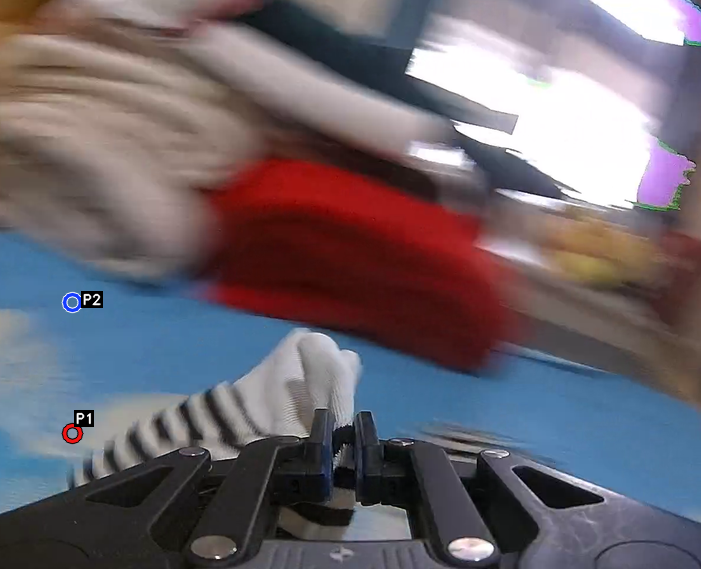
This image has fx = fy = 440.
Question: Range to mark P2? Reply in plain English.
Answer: Maybe 533 mm.

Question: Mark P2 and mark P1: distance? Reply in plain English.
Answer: ~255 mm

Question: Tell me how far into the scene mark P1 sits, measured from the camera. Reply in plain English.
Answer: Estimated at 345 mm.

